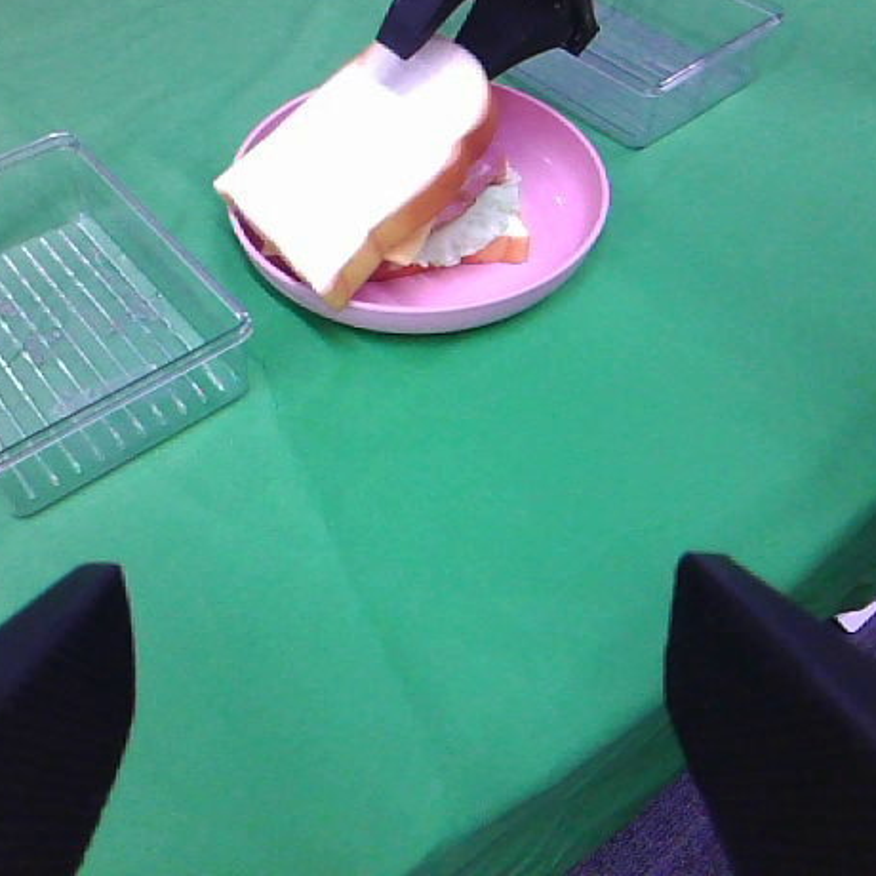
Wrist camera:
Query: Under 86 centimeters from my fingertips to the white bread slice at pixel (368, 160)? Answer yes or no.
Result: yes
